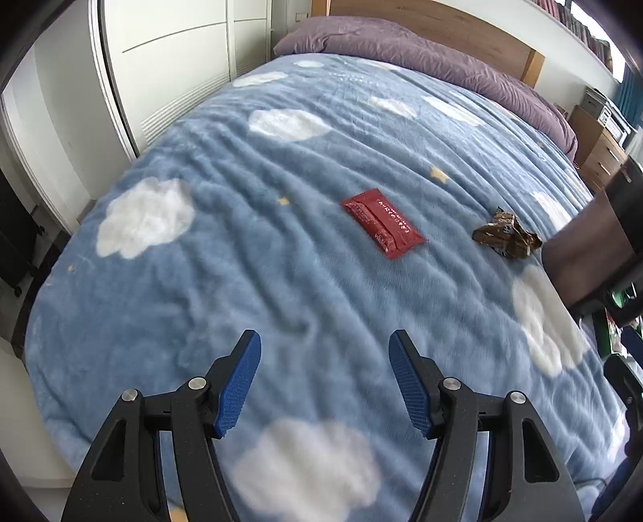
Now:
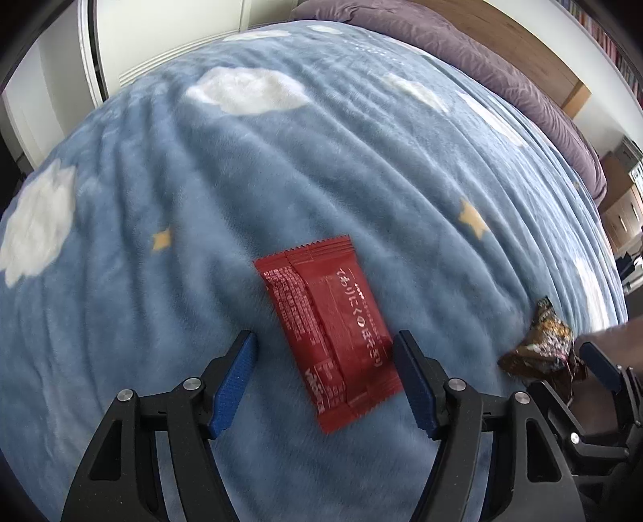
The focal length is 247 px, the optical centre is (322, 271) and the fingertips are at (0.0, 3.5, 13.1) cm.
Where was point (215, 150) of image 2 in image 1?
[294, 159]
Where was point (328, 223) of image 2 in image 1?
[365, 185]
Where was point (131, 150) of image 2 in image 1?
[231, 164]
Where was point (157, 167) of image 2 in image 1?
[260, 170]
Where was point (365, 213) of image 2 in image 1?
[381, 179]
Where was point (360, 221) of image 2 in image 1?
[380, 183]
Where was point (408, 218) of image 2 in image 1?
[402, 178]
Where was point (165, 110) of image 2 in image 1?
[241, 140]
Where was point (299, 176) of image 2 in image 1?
[344, 167]
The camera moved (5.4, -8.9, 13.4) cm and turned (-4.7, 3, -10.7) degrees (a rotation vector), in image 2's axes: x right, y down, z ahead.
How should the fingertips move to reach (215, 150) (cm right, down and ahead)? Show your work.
In image 1: (294, 159)
Lens distortion: too large to triangulate
Estimated depth ≈ 14.9 cm
Right of the camera ≈ -7.6 cm
Down from the camera ≈ -8.6 cm
From the fingertips = (right, down, depth) − fingertips = (-7.6, -8.6, 14.9) − (0.0, 3.5, 13.1) = (-7.6, -12.1, 1.8) cm
If I closed now, would that point be between the fingertips? no
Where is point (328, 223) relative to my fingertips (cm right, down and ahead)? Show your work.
In image 1: (365, 185)
Lens distortion: too large to triangulate
Estimated depth ≈ 14.0 cm
Right of the camera = (x − centre x) × depth / focal length = (328 − 322) × 14.0 / 247 = 0.3 cm
Down from the camera = (y − centre y) × depth / focal length = (223 − 271) × 14.0 / 247 = -2.7 cm
From the fingertips = (right, down, depth) − fingertips = (0.3, -2.7, 14.0) − (0.0, 3.5, 13.1) = (0.3, -6.2, 0.9) cm
If I closed now, would that point be between the fingertips? no
